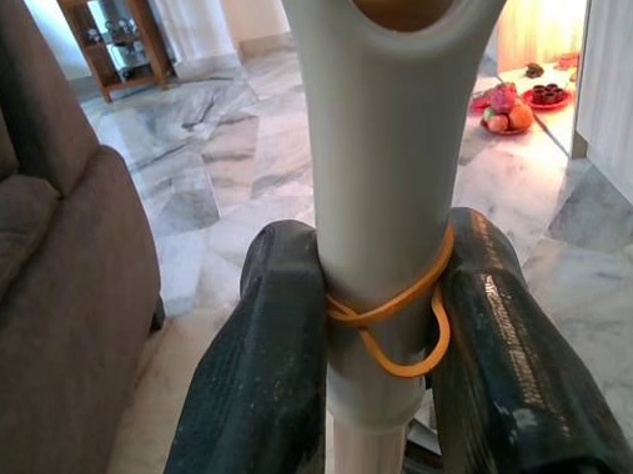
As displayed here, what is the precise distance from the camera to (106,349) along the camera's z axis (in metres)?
0.892

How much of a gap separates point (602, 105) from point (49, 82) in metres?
1.233

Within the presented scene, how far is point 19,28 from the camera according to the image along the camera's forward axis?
2.848 feet

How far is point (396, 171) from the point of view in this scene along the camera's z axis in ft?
0.213

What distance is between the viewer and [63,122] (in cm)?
90.6

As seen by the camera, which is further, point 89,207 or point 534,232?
point 534,232

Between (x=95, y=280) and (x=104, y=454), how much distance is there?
11.40 inches

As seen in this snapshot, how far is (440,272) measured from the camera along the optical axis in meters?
0.077

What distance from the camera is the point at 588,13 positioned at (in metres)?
1.209

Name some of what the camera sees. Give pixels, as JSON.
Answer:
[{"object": "orange rubber band", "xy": [388, 318]}]

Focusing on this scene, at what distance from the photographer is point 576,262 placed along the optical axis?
112.7cm

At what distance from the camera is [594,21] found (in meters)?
1.191

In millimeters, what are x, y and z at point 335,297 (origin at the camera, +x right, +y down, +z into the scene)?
(3, 9, 80)

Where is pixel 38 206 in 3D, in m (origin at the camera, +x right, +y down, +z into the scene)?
(-0.447, -0.050, 0.834)

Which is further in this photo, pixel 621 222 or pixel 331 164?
pixel 621 222

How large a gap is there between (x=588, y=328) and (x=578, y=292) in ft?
0.328

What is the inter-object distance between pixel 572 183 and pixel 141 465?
122.4cm
